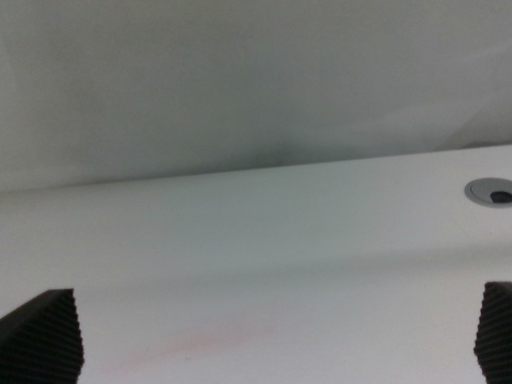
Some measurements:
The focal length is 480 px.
### Determine if the end effector, advanced 0.2 meters along its pointing direction, would still be short of the round grey grommet located at (493,192).
yes

### By how much, and which way, is the round grey grommet located at (493,192) off to the side of the gripper in metres? A rough figure will do.
0.22 right

